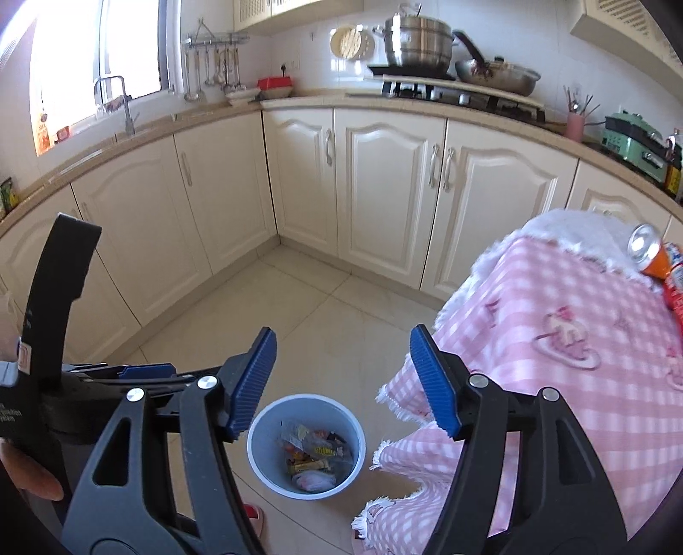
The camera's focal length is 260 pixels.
Prompt: I want to know how far the pink checked tablecloth at [555, 316] is from the camera.
Options: 20.1 centimeters | 12.9 centimeters
Response: 12.9 centimeters

Prompt: Can you measure the point at [337, 81] to the pink checked tablecloth at [555, 316]?
Options: 333.1 centimeters | 161.7 centimeters | 78.5 centimeters
Response: 161.7 centimeters

Prompt: What's the z-distance of the point at [474, 201] from the camera?
Options: 71.9 centimeters | 155.2 centimeters | 105.6 centimeters | 228.0 centimeters
Response: 71.9 centimeters

Prompt: Is the point at [494, 72] more than 33 centimeters from where the picture was taken?
Options: No | Yes
Response: Yes

Prompt: Give the depth of the point at [337, 81] relative to the camera.
Options: 38.6 centimeters | 129.2 centimeters | 21.1 centimeters | 70.6 centimeters
Response: 129.2 centimeters

Prompt: So how far away from us is the point at [164, 91] in this picture?
Options: 99.5 centimeters | 49.6 centimeters | 70.3 centimeters
Response: 99.5 centimeters

Prompt: camera to the point at [173, 111] distance pls
Options: 107.9 centimeters | 53.5 centimeters | 217.6 centimeters
Response: 107.9 centimeters

